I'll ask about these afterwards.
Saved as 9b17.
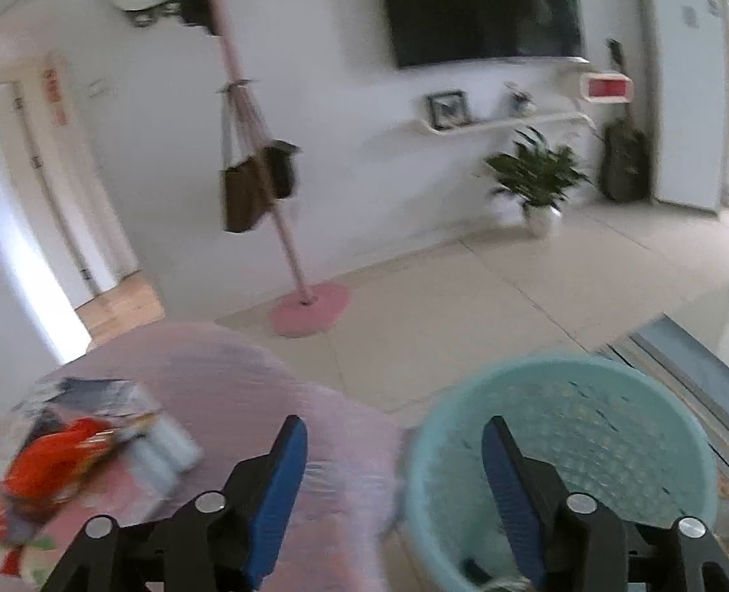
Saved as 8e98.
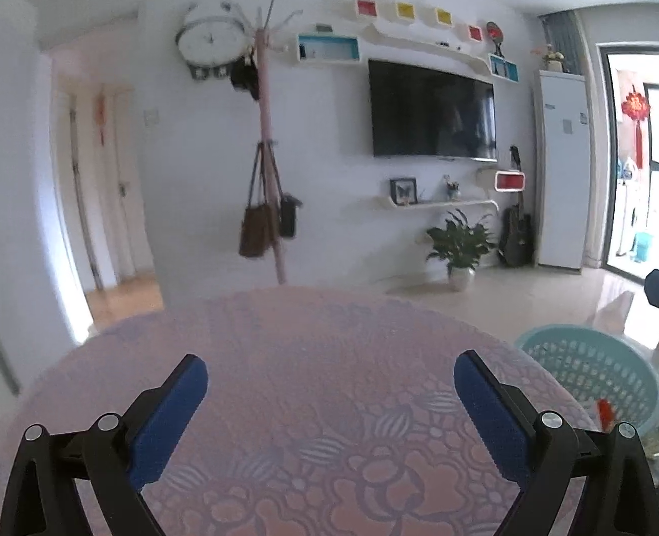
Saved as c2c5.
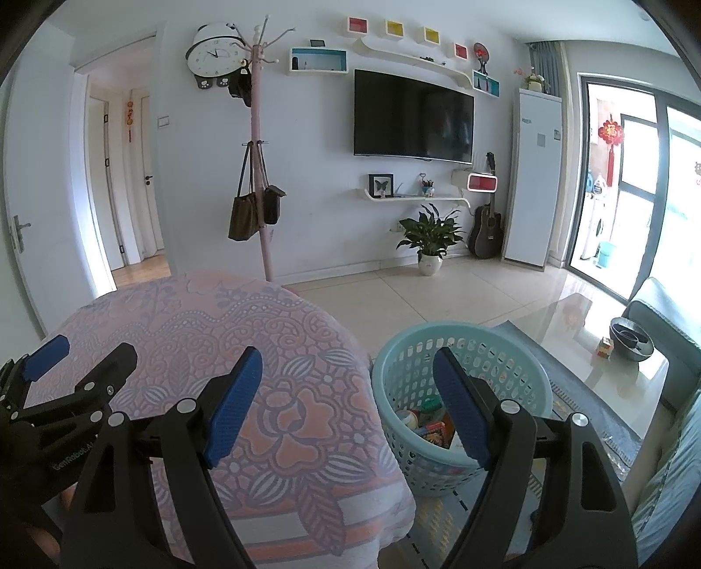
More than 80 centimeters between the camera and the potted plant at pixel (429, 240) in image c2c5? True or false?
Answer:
true
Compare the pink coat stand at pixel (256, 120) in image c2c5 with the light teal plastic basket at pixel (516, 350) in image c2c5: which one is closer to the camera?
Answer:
the light teal plastic basket
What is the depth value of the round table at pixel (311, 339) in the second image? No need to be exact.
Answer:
around 32 centimeters
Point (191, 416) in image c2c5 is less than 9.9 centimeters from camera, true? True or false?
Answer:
true
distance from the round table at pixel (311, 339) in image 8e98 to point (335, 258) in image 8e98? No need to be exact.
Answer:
around 158 centimeters
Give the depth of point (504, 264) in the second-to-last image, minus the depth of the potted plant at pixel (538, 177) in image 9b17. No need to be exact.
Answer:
69 centimeters
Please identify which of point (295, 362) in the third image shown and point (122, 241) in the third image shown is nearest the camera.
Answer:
point (295, 362) in the third image shown
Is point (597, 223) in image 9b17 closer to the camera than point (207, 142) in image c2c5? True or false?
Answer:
false
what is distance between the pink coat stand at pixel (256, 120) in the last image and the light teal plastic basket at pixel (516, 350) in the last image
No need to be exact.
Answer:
around 151 centimeters
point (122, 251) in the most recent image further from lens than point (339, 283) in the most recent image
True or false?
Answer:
true
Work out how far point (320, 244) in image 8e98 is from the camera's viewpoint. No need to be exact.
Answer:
around 184 centimeters
